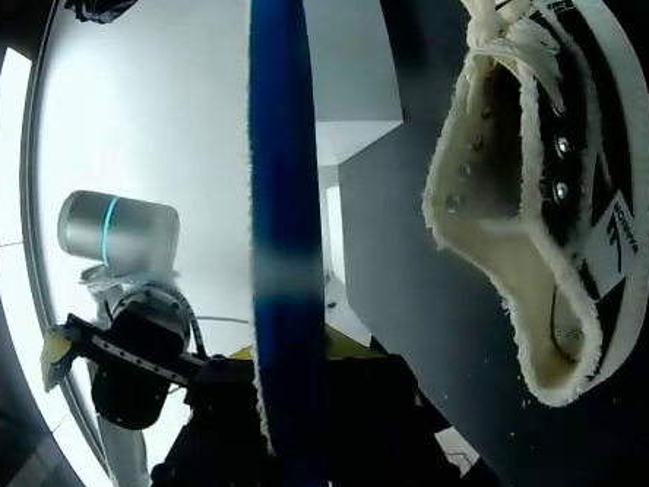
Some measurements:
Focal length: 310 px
Range to the spot at pixel x=126, y=385? No need to be exact. Spell it out.
Twenty centimetres

which is nearer, the spot at pixel x=66, y=81 or the spot at pixel x=391, y=25
The spot at pixel x=391, y=25

Distance of the spot at pixel x=46, y=263 from the lens? No need to be exact. Spell it out.
One hundred thirty-nine centimetres

What's the length of the vector from the spot at pixel x=160, y=92 to the spot at pixel x=66, y=81? No need to be exact. Spell it out.
Seventy-three centimetres

